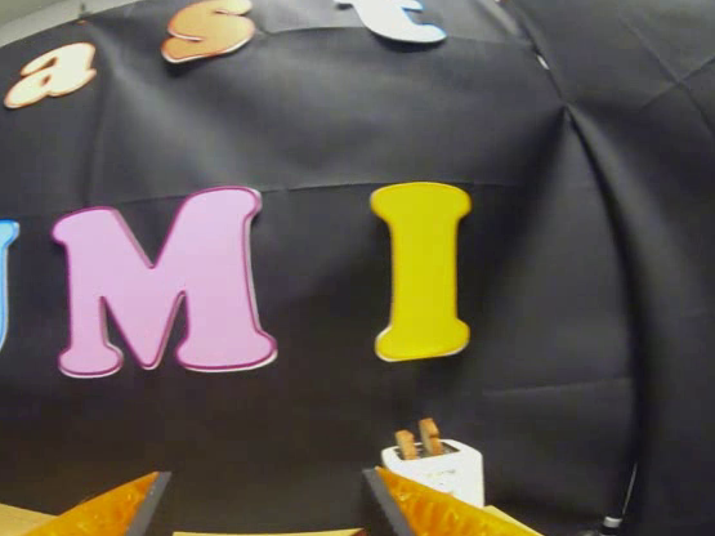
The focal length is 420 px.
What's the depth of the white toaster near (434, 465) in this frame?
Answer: Estimated at 17.5 inches.
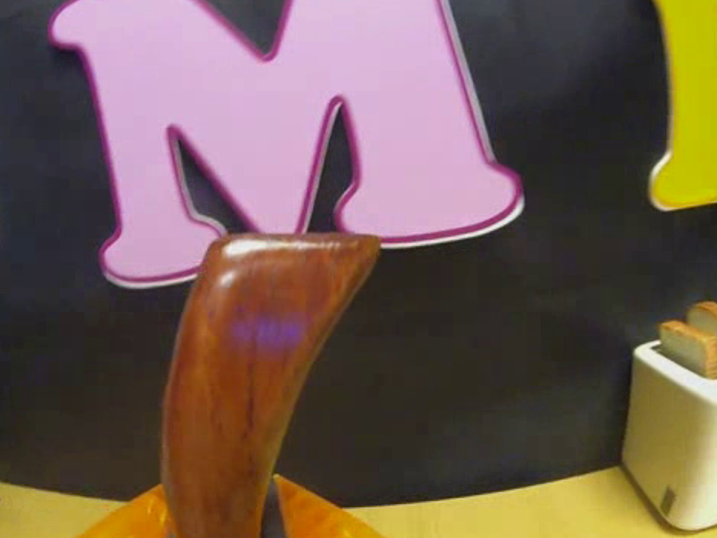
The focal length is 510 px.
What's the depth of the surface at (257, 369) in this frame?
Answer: Estimated at 2.6 inches.
